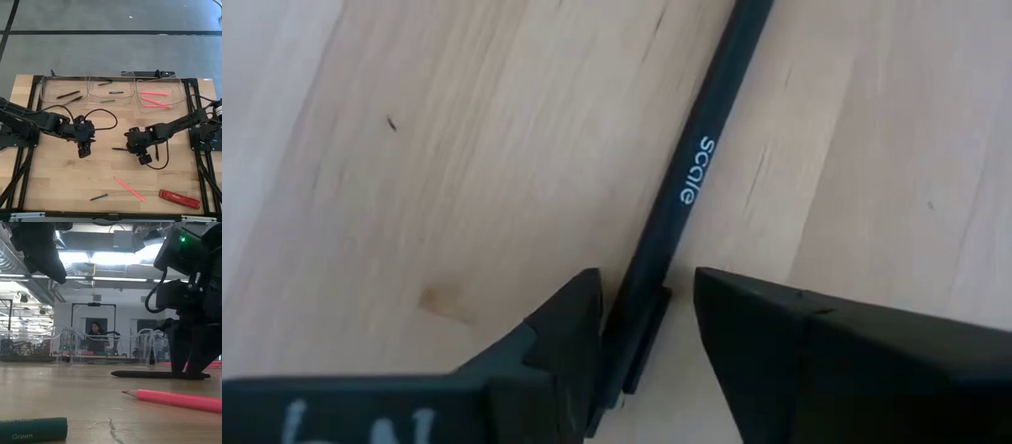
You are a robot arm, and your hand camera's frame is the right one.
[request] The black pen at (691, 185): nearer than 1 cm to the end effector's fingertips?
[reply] no
